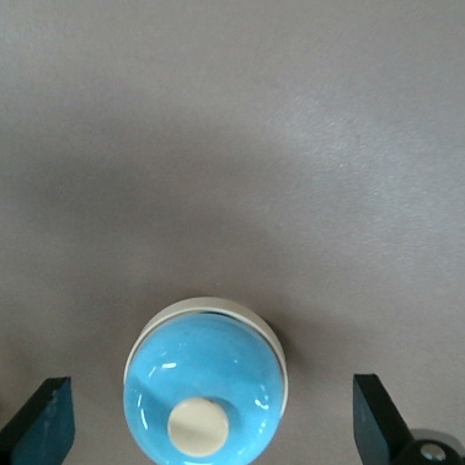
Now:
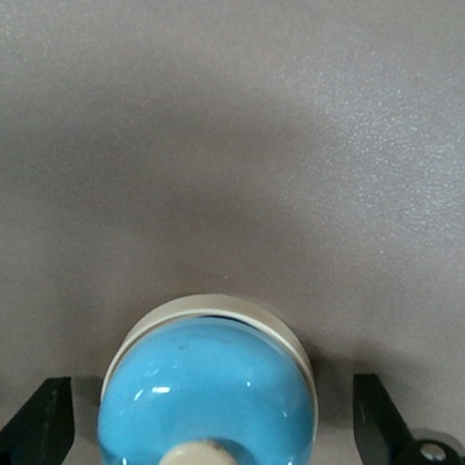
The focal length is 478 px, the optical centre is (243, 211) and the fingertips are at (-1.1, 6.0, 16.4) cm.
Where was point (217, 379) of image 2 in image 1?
[212, 356]
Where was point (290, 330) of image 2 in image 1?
[267, 323]
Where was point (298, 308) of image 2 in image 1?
[272, 305]
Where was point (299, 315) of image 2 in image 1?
[274, 312]
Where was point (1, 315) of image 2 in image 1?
[46, 312]
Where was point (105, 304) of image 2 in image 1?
[126, 303]
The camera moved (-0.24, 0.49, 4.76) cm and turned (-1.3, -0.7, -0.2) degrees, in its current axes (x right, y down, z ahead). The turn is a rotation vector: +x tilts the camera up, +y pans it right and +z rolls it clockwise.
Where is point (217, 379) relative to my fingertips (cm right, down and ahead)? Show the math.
Match in image 1: (212, 356)
Lens distortion: small
With the camera's turn undone = (212, 356) rotated by (1.3, 0.7, 0.2) degrees = (218, 344)
Parallax in y = 344 - 379 = -35 px
Pixels from centre = 344 - 211 = 133 px
Depth = (focal length * move down - pixels from centre * move ahead) / parallax = (478 * 0.49 - 133 * 4.76) / (-35) = (234.22 - 633.08) / (-35) = -398.86 / (-35) = 11.4 cm
Right of the camera = (x - centre x) * depth / focal length = (217 - 243) * 11.4 / 478 = -0.6 cm
Down from the camera = (y - centre y) * depth / focal length = (379 - 211) * 11.4 / 478 = 4.0 cm
From the fingertips = (right, down, depth) - fingertips = (-0.6, 4.0, 11.4) - (-1.1, 6.0, 16.4) = (0.5, -2.0, -5.0) cm
If I closed now, would that point be between the fingertips? no
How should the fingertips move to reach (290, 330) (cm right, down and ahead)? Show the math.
Match in image 1: (267, 323)
Lens distortion: small
With the camera's turn undone = (267, 323) rotated by (1.3, 0.7, 0.2) degrees = (272, 312)
Parallax in x = 272 - 290 = -18 px
Pixels from centre = 272 - 243 = 29 px
Depth = (focal length * move right - pixels from centre * move ahead) / parallax = (478 * (-0.24) - 29 * 4.76) / (-18) = (-114.72 - 138.04) / (-18) = -252.76 / (-18) = 14.0 cm
Right of the camera = (x - centre x) * depth / focal length = (290 - 243) * 14.0 / 478 = 1.4 cm
Down from the camera = (y - centre y) * depth / focal length = (330 - 211) * 14.0 / 478 = 3.5 cm
From the fingertips = (right, down, depth) - fingertips = (1.4, 3.5, 14.0) - (-1.1, 6.0, 16.4) = (2.5, -2.5, -2.4) cm
If I closed now, would that point be between the fingertips? no
